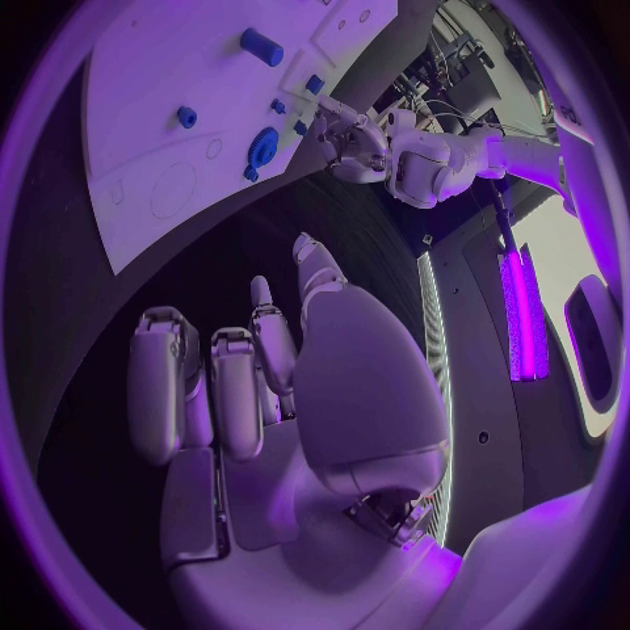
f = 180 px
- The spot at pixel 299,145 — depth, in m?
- It's 0.363 meters away.
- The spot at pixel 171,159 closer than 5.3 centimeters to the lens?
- Nope
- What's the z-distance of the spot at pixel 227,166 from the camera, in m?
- 0.204 meters from the camera.
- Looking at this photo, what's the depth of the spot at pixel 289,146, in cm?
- 31.2 centimeters from the camera.
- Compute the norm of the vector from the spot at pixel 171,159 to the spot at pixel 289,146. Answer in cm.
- Close to 27.4 centimeters.
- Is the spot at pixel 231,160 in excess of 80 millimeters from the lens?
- Yep
